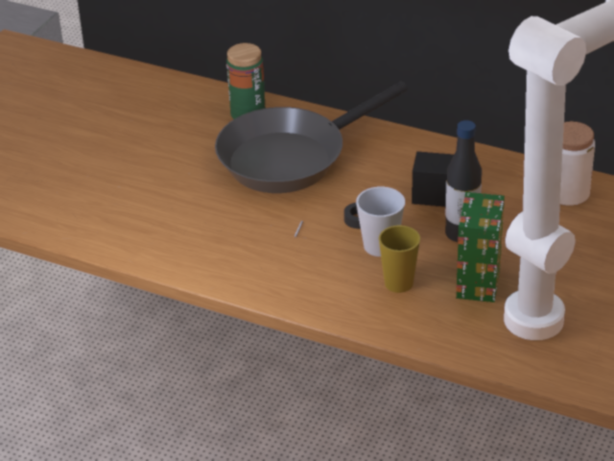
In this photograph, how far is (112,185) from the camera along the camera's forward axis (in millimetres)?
2932

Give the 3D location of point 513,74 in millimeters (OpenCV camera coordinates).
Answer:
(426, -322, 3239)

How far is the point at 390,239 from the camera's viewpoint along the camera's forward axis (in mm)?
2663

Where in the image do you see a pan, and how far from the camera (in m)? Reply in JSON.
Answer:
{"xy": [288, 144], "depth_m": 3.010}

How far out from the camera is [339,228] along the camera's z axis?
2.813 meters

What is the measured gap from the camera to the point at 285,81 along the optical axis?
3.519m

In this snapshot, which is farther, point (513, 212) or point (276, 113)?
point (276, 113)

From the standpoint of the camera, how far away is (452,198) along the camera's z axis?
2.719m

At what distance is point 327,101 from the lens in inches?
137.79

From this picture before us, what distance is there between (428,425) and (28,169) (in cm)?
123.8

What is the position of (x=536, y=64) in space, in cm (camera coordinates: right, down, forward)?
(32.7, -23.5, 223.3)

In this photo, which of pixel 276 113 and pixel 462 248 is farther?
pixel 276 113

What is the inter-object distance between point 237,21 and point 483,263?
1115 millimetres

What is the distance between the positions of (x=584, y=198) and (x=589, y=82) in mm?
416

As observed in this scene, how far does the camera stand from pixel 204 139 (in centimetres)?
303.8

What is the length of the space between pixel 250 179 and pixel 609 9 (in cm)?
78.6

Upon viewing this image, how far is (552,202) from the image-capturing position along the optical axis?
7.909 feet

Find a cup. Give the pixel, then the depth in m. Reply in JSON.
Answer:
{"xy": [399, 256], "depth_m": 2.609}

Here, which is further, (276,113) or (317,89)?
(317,89)
